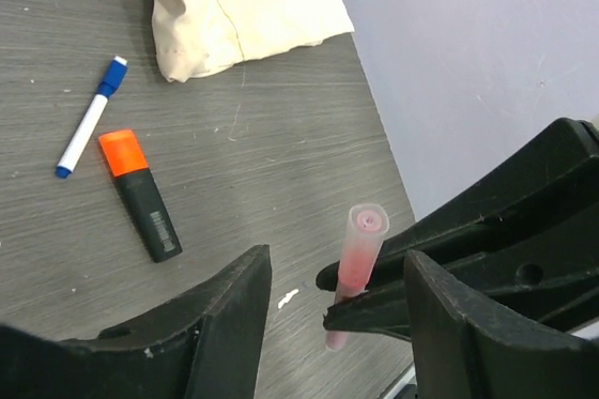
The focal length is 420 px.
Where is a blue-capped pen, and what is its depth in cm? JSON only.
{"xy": [118, 68], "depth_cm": 33.4}
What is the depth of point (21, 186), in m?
0.277
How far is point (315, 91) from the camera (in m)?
0.533
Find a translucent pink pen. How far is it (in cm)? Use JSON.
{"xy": [367, 220], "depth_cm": 13.6}
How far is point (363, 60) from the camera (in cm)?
68.8
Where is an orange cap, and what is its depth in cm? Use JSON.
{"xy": [120, 146], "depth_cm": 31.8}
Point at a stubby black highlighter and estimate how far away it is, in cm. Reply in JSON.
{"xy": [129, 169], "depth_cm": 31.8}
